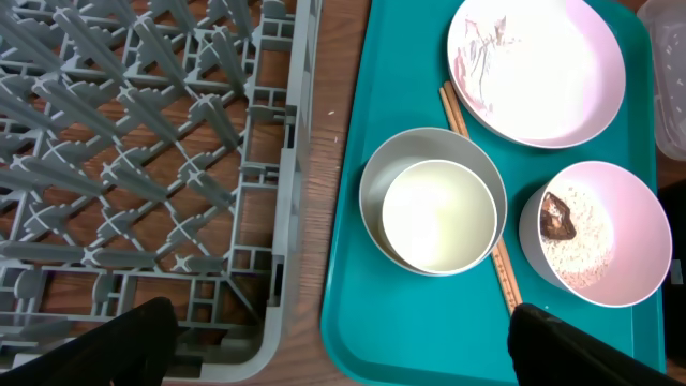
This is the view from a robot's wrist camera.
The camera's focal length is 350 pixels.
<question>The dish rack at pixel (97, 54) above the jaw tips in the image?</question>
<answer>Yes.</answer>
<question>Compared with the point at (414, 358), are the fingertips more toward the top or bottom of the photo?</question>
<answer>The fingertips are closer to the top edge than the point at (414, 358).</answer>
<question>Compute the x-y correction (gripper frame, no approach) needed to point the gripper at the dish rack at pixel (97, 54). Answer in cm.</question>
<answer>It's 18.7cm to the left and 5.3cm up in the gripper's frame.</answer>
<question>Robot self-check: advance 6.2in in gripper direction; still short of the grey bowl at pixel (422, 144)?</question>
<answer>Yes.</answer>
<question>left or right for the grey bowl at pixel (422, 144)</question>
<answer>I'm going with right.</answer>
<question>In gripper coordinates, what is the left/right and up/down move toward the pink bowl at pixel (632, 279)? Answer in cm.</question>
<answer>Aligning the claw with the pink bowl at pixel (632, 279) in the gripper's frame takes 24.8cm to the right and 12.3cm down.</answer>
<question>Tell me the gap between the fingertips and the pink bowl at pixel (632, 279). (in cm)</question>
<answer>About 32.1cm straight-line.</answer>
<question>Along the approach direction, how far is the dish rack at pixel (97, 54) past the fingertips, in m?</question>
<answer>Around 0.210m forward.</answer>
